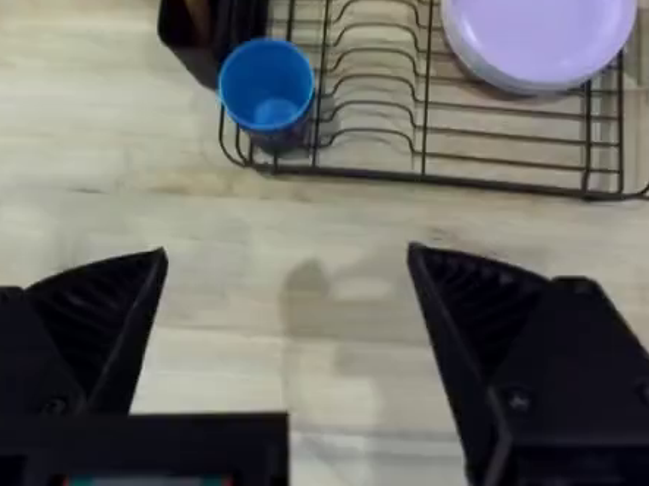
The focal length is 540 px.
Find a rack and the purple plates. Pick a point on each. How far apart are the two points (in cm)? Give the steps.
Rack: pixel (466, 98), depth ≈ 56.0 cm
Purple plates: pixel (538, 18), depth ≈ 52.9 cm
Difference in the image plane ≈ 9.5 cm
Depth difference = 56.0 - 52.9 = 3.1 cm
Distance = √(difference in the image plane² + depth difference²) = √(9.5² + 3.1²) = 10.0 cm
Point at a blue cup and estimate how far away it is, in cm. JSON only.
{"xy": [268, 91], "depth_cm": 50.9}
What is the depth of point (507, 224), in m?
0.54
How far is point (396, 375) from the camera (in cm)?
52.0
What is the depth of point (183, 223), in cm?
55.6
